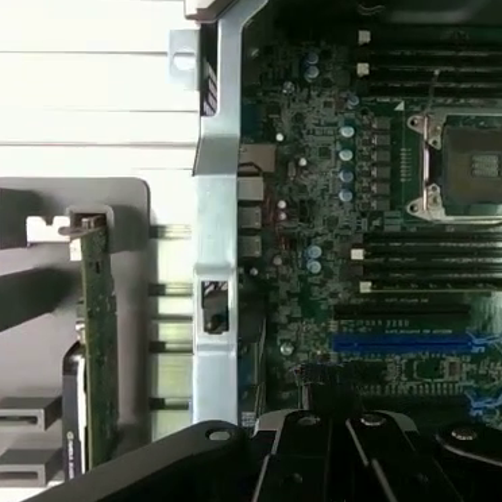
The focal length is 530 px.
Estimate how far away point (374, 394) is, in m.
0.35
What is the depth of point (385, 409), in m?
0.35
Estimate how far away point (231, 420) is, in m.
0.20
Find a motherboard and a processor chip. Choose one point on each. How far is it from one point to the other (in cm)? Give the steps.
Motherboard: at (466, 220), depth ≈ 34.9 cm
Processor chip: at (486, 159), depth ≈ 34.9 cm
Offset across the image ≈ 4.2 cm
Depth offset = 34.9 − 34.9 = 0.0 cm
Total distance = √(offset across the image² + depth offset²) = √(4.2² + 0.0²) = 4.2 cm
